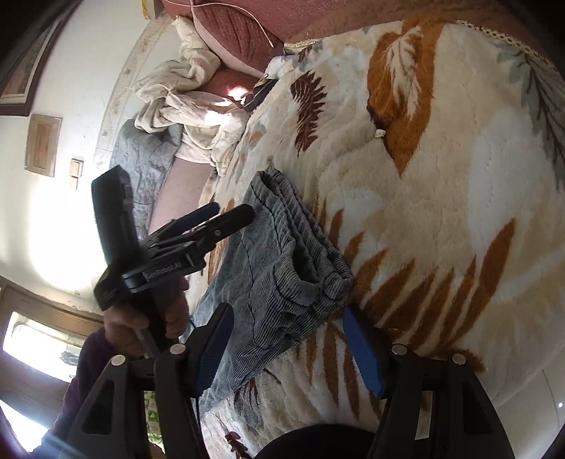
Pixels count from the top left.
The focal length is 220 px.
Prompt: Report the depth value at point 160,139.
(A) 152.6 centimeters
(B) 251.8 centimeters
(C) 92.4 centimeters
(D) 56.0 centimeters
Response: D

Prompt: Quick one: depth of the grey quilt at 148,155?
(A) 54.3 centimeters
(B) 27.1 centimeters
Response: A

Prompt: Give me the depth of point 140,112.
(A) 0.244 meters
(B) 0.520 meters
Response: B

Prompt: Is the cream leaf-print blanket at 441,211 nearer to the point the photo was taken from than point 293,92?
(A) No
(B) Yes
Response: B

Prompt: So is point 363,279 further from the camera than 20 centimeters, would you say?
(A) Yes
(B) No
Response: B

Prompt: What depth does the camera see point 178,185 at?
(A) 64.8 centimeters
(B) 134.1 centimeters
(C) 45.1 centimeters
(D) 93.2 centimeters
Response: A

